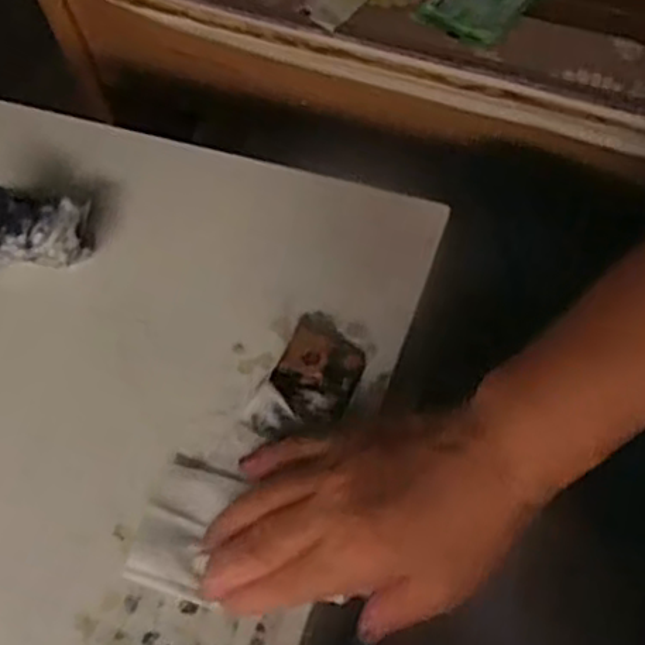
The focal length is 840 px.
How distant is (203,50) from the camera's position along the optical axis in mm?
701

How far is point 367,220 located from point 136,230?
15.0 centimetres

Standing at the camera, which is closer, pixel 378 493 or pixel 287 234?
pixel 378 493

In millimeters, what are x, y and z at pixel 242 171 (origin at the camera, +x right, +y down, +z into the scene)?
(-53, -100, 550)

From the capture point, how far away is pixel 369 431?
41.3cm

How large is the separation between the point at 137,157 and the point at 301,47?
0.536 ft

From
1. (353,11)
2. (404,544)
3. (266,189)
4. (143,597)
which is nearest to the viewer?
(404,544)

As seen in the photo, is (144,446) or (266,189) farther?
(266,189)

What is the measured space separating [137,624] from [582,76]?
0.43 meters

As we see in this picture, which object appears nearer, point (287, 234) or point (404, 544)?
point (404, 544)

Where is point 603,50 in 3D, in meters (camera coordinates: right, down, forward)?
(0.196, -0.189, 0.561)

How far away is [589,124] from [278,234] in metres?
0.24

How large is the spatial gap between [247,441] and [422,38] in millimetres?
314

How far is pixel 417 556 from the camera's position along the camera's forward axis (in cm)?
36.7

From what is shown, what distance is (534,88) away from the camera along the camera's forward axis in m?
0.57

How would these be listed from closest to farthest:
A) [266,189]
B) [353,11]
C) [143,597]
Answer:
[143,597] → [266,189] → [353,11]

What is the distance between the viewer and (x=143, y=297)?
52.9cm

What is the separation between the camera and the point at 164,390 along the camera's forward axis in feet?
1.62

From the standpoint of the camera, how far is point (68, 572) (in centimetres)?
44.4

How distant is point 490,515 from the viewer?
1.208ft

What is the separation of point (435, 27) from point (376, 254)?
195mm

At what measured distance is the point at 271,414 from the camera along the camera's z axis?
1.510 feet

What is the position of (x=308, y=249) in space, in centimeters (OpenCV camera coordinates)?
(-0.8, -4.6, 51.7)
